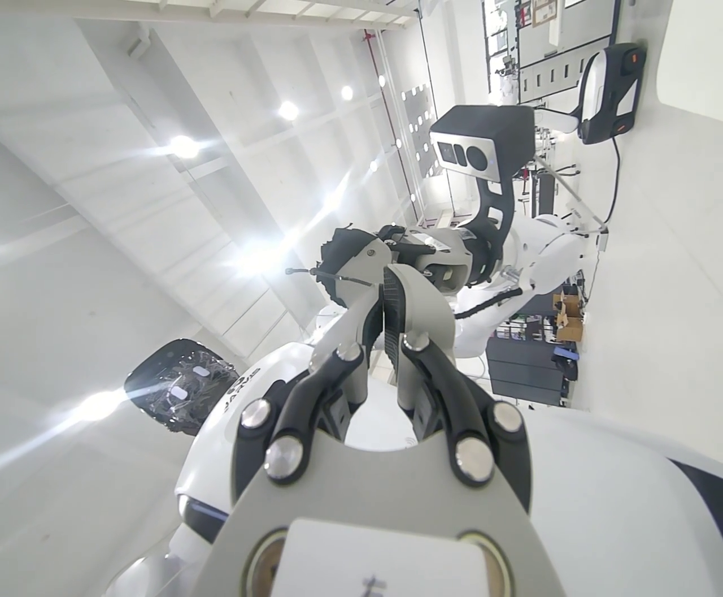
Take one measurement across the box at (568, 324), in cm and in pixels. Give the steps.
Physical span ≈ 74.7 cm
Edge pixels: (566, 295), (570, 341)
Span in the image = √((570 − 566)² + (341 − 295)²) = 46 px
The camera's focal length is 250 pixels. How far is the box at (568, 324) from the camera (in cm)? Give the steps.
Distance from the camera = focal length × physical span / span in the image = 250 × 74.7 / 46 = 406.0 cm
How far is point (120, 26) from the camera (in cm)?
328.6
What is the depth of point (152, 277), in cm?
380.5
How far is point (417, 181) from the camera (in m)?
7.91
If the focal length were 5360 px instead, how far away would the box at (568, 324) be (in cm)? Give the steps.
Distance from the camera = focal length × physical span / span in the image = 5360 × 74.7 / 46 = 8704.2 cm
